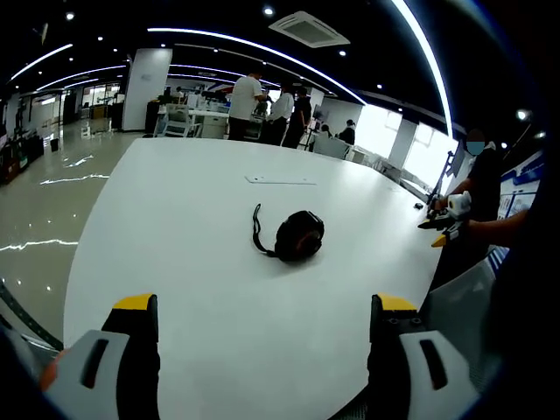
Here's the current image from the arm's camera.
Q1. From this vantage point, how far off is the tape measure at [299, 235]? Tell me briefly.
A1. It's about 298 mm away.

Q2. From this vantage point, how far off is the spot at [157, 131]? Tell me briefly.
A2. It's about 2495 mm away.

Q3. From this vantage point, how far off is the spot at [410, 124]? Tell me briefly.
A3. It's about 4176 mm away.

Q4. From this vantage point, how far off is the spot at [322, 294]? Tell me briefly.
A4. It's about 274 mm away.

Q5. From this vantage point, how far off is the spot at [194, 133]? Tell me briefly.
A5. It's about 2682 mm away.

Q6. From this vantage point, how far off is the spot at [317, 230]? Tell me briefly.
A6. It's about 309 mm away.

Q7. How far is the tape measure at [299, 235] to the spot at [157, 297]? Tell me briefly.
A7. About 235 mm, straight-line.

